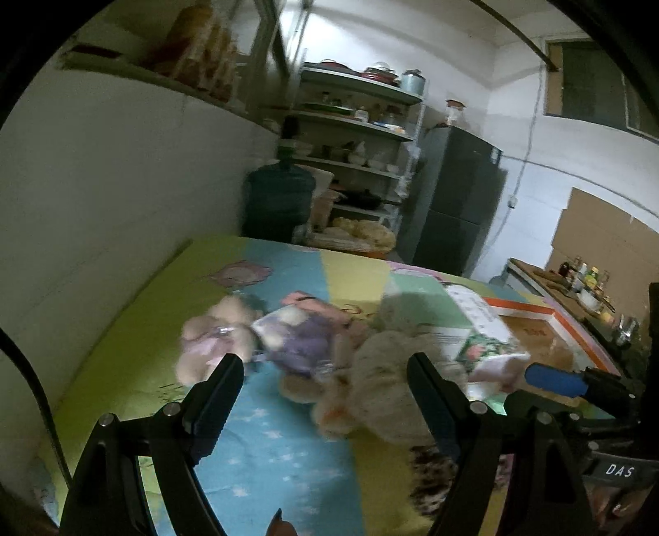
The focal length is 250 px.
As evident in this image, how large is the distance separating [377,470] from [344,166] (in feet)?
7.158

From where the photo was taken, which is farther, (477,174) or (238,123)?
(477,174)

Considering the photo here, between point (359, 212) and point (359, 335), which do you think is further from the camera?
point (359, 212)

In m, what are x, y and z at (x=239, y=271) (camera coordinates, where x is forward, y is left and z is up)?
(0.346, 0.126, 0.023)

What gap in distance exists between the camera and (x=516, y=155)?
60.71 inches

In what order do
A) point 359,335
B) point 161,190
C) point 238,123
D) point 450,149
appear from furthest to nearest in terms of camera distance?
1. point 450,149
2. point 238,123
3. point 161,190
4. point 359,335

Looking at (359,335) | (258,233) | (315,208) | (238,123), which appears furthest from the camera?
(315,208)

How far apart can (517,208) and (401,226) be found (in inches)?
44.48

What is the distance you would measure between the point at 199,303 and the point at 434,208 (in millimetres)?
1953

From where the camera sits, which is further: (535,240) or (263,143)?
(535,240)

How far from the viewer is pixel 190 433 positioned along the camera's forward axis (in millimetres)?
61

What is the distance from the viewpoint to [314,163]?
1896 millimetres

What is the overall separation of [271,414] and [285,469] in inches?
1.85

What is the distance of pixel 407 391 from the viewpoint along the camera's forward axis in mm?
139

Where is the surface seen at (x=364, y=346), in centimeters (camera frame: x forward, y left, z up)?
(17.6, -2.7, -4.2)

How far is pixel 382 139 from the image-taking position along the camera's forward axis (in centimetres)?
190.7

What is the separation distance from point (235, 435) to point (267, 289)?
0.199 meters

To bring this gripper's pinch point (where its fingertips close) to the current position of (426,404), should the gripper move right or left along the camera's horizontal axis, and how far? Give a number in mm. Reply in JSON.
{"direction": "right", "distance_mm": 40}

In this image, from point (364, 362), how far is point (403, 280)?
5.21 inches

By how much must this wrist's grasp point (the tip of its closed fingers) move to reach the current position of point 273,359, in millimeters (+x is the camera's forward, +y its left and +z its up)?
(32, 36, -13)

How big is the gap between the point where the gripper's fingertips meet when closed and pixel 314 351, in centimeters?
4.0

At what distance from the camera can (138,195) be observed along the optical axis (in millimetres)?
233

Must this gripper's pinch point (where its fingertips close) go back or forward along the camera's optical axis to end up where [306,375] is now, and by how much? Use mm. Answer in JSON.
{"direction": "forward", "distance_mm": 32}

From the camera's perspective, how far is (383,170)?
1.848 m

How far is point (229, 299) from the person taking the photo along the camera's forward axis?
22.4 centimetres

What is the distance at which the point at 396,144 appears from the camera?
1.948 m

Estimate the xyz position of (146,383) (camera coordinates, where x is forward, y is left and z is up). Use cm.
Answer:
(16.2, 15.3, -8.1)
